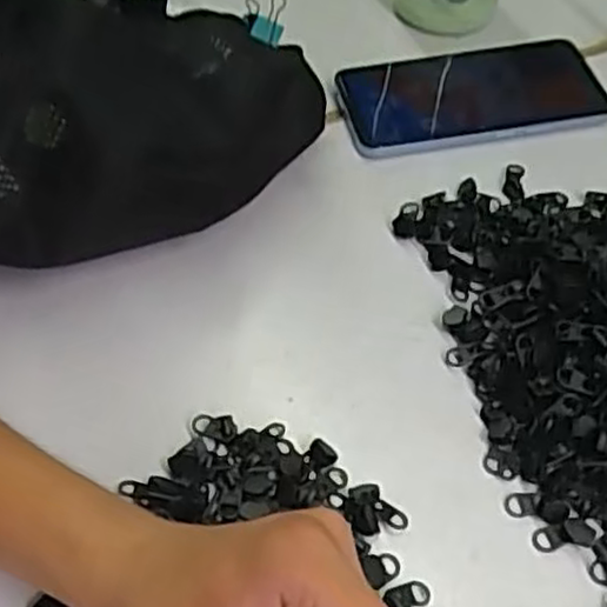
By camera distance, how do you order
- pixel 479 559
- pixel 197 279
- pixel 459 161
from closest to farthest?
pixel 479 559 < pixel 197 279 < pixel 459 161

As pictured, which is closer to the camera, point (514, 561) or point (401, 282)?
point (514, 561)

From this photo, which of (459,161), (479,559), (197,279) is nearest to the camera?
(479,559)

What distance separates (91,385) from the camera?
0.390 metres

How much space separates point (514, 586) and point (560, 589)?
0.019 metres

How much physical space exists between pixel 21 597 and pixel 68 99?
218 millimetres

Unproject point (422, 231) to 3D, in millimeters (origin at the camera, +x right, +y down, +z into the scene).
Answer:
(66, -40, 463)

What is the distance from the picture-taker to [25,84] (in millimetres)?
371

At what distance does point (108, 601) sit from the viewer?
272mm

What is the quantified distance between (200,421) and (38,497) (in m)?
0.103

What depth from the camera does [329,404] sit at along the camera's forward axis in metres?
0.399

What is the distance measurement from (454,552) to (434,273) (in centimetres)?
15.2

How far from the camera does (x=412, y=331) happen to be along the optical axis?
42.9 centimetres

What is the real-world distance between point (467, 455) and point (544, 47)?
297 millimetres

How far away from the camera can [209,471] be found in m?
0.369

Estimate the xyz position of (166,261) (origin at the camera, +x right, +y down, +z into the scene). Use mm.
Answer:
(-75, -23, 447)

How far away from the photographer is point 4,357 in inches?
15.56

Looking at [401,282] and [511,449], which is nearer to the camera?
[511,449]

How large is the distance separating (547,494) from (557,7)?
1.258ft

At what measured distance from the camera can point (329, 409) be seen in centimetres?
39.6

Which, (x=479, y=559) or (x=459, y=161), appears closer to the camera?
(x=479, y=559)

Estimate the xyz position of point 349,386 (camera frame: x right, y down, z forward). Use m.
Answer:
(0.022, 0.041, 0.407)

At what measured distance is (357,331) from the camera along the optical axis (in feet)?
1.406
